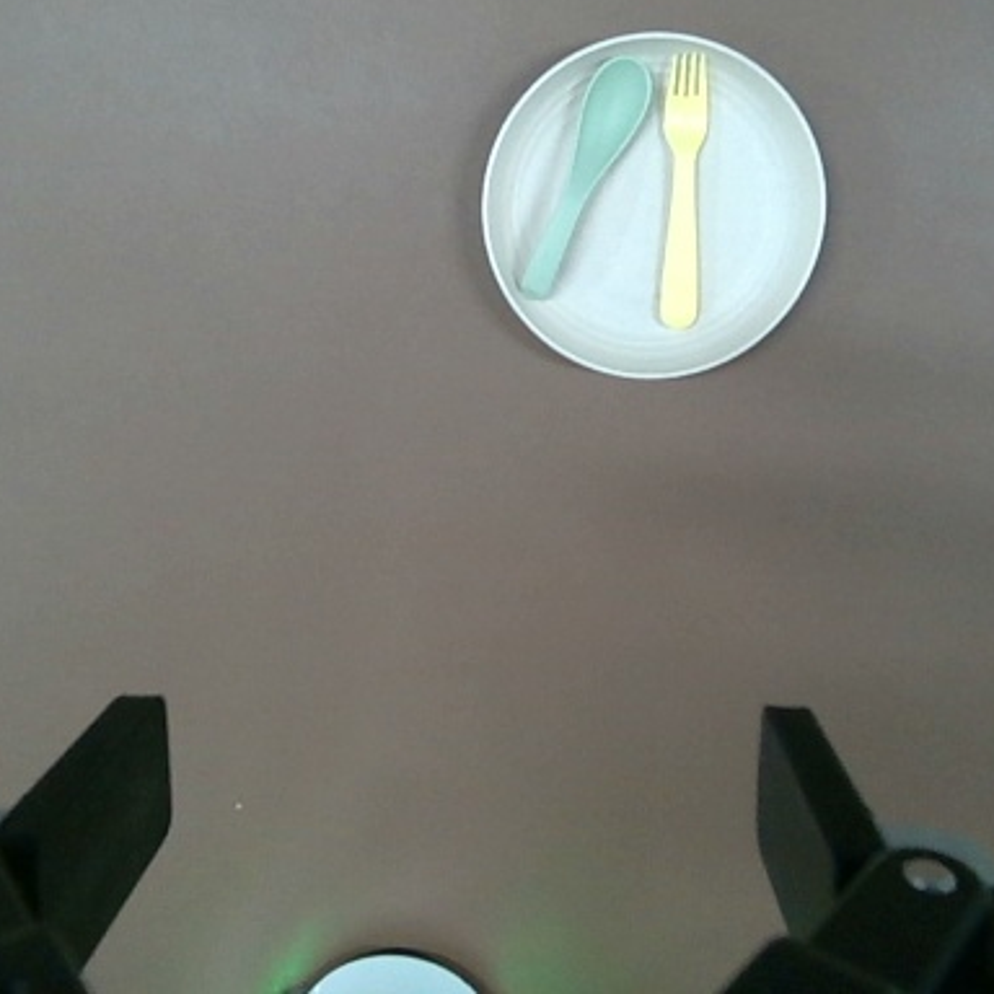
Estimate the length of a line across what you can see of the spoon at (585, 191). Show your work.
Physical span ≈ 14.3 cm
Edge pixels: (550, 293), (631, 61)
Span in pixels = √((631 - 550)² + (293 - 61)²) = 246 px
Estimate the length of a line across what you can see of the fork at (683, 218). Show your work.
Physical span ≈ 16.1 cm
Edge pixels: (682, 327), (686, 53)
Span in pixels = √((686 - 682)² + (327 - 53)²) = 274 px
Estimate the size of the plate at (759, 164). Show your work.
Physical span ≈ 20.3 cm
Edge pixels: (653, 32), (653, 376)
Span in pixels = 376 - 32 = 344 px
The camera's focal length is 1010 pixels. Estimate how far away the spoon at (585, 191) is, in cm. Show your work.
Depth = focal length × physical span / span in pixels = 1010 × 14.3 / 246 = 58.7 cm
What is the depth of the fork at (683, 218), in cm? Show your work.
Depth = focal length × physical span / span in pixels = 1010 × 16.1 / 274 = 59.3 cm
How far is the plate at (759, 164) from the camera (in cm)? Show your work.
Depth = focal length × physical span / span in pixels = 1010 × 20.3 / 344 = 59.6 cm
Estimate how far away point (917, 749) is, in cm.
67.0
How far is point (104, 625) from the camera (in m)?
0.666
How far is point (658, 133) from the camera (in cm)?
59.7
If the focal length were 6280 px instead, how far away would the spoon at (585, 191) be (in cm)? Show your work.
Depth = focal length × physical span / span in pixels = 6280 × 14.3 / 246 = 365.1 cm
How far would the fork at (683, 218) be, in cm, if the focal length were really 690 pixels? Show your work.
Depth = focal length × physical span / span in pixels = 690 × 16.1 / 274 = 40.5 cm
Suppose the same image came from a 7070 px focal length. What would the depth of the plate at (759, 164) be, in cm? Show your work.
Depth = focal length × physical span / span in pixels = 7070 × 20.3 / 344 = 417.2 cm
